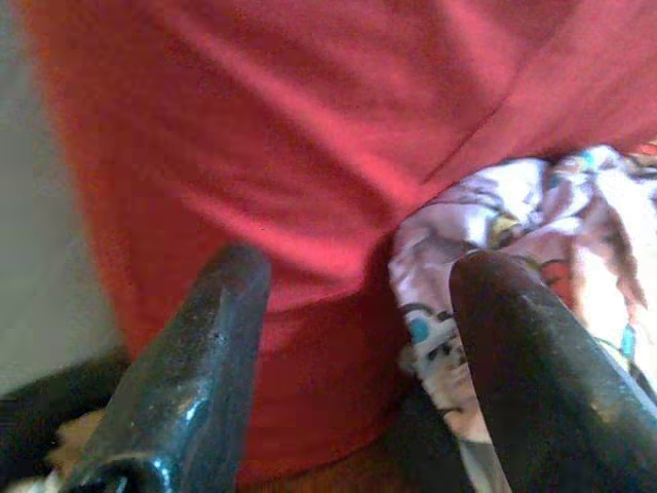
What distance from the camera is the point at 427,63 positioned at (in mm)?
218

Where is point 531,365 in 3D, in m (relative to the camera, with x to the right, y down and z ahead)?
(0.032, 0.019, 0.066)

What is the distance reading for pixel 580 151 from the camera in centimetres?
57.5

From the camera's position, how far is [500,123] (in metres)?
0.328

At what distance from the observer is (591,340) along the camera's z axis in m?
0.065

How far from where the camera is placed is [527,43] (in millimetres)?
243

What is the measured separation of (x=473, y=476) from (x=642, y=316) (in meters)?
0.280

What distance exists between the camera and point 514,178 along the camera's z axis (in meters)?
0.489

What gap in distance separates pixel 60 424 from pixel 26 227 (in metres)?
0.335

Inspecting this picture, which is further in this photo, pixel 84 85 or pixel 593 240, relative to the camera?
pixel 593 240

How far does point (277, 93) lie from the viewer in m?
0.191

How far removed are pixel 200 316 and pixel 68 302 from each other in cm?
47.7

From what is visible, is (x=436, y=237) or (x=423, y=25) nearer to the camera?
(x=423, y=25)

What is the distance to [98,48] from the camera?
0.162 meters

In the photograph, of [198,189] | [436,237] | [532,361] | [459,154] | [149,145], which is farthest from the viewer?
[436,237]

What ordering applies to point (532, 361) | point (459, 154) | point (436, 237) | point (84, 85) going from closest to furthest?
point (532, 361) < point (84, 85) < point (459, 154) < point (436, 237)

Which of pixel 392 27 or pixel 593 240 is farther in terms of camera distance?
pixel 593 240

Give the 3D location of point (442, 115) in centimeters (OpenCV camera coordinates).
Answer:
(7.4, -8.8, 27.2)

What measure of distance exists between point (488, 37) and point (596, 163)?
463 millimetres

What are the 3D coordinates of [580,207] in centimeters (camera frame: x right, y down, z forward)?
(28.5, -4.5, 46.5)

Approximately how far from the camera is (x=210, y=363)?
61 mm

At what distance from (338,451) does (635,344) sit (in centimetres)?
50.3

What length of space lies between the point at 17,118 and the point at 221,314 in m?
0.353
